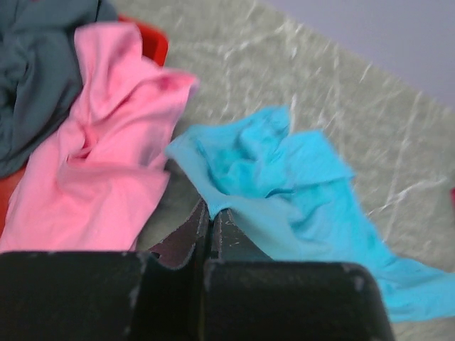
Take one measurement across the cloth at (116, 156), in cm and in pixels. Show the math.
True span: about 13.9 cm
Endpoints: (54, 132), (168, 177)
Span in the image = sqrt((168 - 54)^2 + (177 - 132)^2) = 123 px
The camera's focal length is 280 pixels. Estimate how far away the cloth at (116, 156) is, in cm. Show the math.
Distance = focal length * true span / span in the image = 280 * 13.9 / 123 = 31.6 cm
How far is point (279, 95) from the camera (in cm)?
49.4
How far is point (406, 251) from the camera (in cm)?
50.8
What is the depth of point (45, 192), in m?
0.295
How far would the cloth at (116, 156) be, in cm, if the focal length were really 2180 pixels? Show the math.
Distance = focal length * true span / span in the image = 2180 * 13.9 / 123 = 246.4 cm
